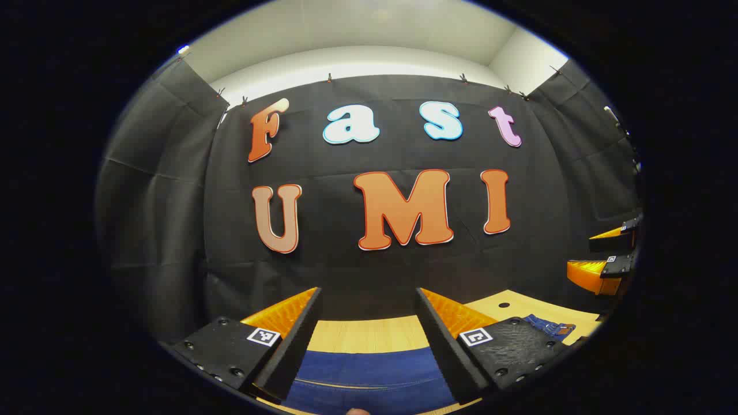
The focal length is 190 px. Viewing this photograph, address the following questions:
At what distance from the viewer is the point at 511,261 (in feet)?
2.34

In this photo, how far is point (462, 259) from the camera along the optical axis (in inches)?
28.19

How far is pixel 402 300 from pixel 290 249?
548mm

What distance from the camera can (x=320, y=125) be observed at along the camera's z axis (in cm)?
71.2

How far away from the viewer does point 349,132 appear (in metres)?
0.71

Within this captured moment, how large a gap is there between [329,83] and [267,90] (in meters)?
0.38

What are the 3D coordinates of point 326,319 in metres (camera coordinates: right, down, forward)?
(-0.212, 0.581, 0.741)

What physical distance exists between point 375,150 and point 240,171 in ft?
2.15

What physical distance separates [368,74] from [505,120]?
805 mm

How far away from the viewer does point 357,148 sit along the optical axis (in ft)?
2.34

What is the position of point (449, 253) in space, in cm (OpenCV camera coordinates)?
(33.7, 19.2, 71.6)

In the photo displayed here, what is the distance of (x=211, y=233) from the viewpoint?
0.65 metres

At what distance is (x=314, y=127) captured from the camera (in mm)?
711

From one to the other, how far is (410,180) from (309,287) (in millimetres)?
675

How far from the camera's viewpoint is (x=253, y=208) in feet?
2.43

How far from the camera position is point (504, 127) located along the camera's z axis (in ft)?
2.27

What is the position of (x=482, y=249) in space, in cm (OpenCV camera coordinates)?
(50.8, 18.1, 71.1)

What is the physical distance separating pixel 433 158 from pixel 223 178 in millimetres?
987
